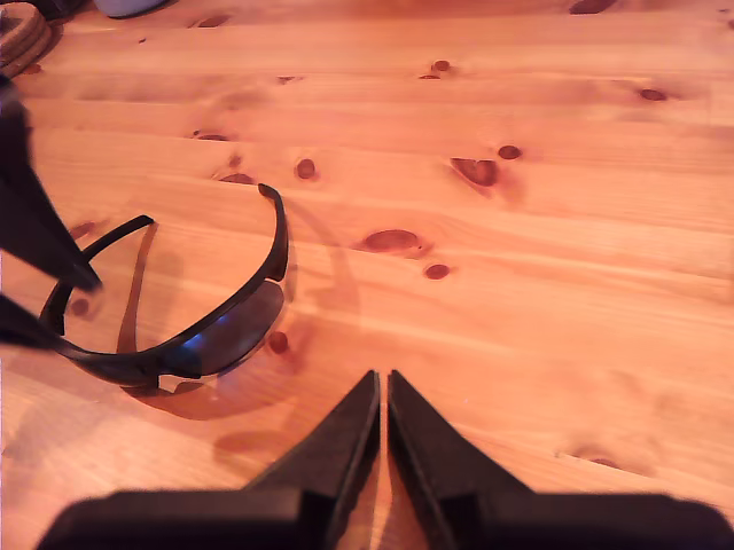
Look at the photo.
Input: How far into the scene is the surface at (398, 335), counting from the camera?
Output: 28.5cm.
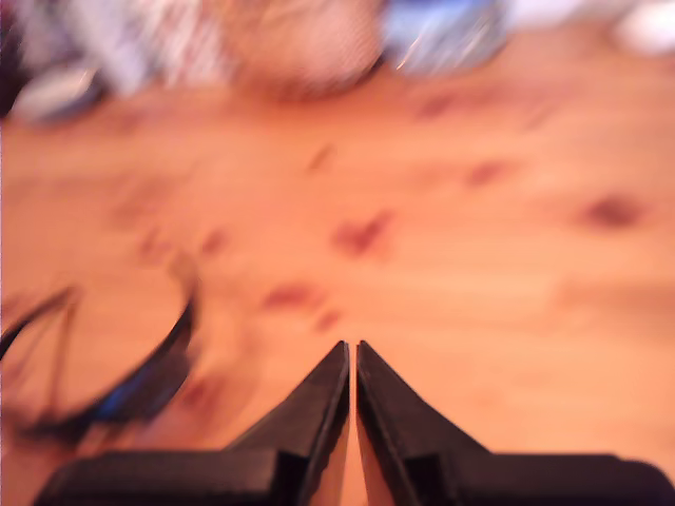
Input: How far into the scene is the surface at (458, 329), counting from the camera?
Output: 30.8cm.
